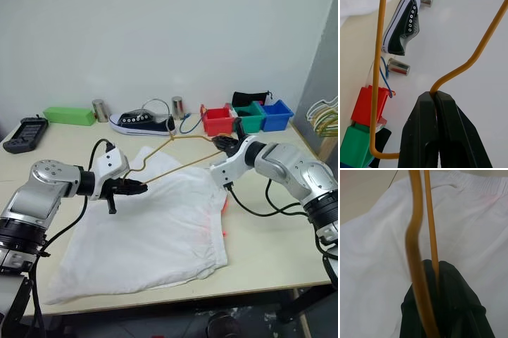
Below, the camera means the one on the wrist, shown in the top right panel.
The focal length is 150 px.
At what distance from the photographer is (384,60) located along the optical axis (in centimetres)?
53.0

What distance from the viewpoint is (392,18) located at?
0.456 metres

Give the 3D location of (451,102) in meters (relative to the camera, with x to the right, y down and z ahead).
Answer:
(0.014, 0.009, 0.076)

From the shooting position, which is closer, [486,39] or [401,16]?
[486,39]

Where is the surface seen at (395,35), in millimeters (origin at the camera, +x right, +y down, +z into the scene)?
(-88, -152, 458)

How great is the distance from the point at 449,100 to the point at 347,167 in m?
0.476

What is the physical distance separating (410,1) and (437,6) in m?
0.204

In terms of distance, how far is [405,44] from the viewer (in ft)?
1.635

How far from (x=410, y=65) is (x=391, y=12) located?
23.6 cm

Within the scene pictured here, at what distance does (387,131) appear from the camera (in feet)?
1.894

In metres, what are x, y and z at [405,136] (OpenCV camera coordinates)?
(-0.008, 0.022, 0.063)

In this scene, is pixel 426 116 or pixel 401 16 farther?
pixel 401 16

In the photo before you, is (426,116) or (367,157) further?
(367,157)

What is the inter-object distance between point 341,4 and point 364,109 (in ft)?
0.926

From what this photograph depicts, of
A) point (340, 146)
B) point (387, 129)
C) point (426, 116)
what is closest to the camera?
point (426, 116)

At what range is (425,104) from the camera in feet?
0.243

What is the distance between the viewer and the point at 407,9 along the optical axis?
48.7cm

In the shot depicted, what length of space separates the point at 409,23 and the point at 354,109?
331 millimetres

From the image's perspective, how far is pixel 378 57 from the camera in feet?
0.329

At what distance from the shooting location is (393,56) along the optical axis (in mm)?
599

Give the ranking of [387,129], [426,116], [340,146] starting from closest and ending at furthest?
[426,116] < [340,146] < [387,129]

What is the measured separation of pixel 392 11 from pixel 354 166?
466mm

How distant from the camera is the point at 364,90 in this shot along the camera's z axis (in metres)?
0.425
